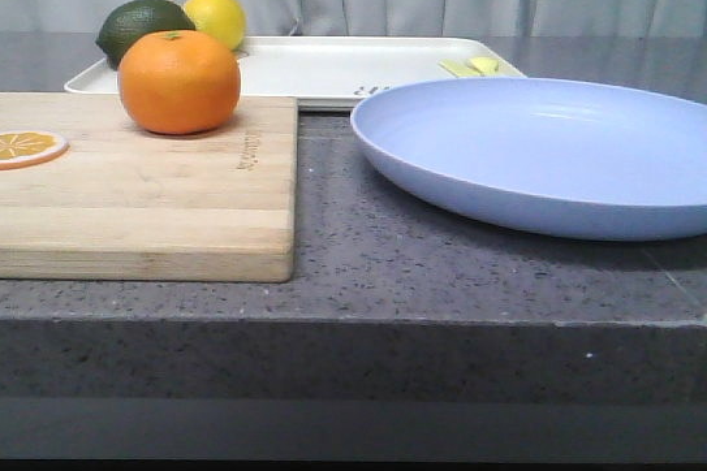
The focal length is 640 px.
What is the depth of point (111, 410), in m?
0.28
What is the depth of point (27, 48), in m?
0.85
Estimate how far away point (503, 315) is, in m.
0.24
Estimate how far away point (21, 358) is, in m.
0.25
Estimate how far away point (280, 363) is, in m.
0.25
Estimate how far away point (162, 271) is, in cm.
26.2
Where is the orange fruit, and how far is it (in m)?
(173, 82), 0.362 m
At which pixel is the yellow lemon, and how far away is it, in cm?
(214, 13), 63.8 cm
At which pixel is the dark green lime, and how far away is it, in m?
(132, 21), 0.584 m
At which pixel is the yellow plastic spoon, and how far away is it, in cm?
(485, 65), 60.1 cm
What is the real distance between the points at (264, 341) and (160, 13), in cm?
43.0
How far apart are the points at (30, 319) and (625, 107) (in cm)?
38.7
